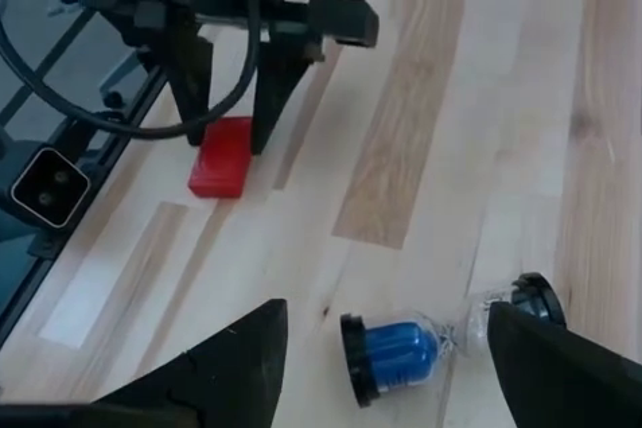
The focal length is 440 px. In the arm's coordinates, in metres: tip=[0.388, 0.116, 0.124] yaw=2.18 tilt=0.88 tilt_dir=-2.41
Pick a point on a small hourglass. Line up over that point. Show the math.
Small hourglass: pixel (435, 346)
Where the gripper would land: (404, 404)
Error right in the picture ≈ 0.017 m
Error up in the picture ≈ 0.024 m
Picture right, in the arm's axes = (cos(yaw), sin(yaw)) = (cos(2.18), sin(2.18)) = (-0.572, 0.820)
Picture up, in the arm's axes = (-sin(yaw), cos(yaw)) = (-0.820, -0.572)
Move = error right × picture right + error up × picture up = 0.017 × (-0.572, 0.820) + 0.024 × (-0.820, -0.572) = (-0.029, 0.000) m
New position = tip + move = (0.388, 0.116) + (-0.029, 0.000) = (0.359, 0.116) m
Distance to move = √((-0.029)² + 0.000²) = 0.029 m
Lined up before moving (within 0.02 m)? 0.029 ≥ 0.02, so no
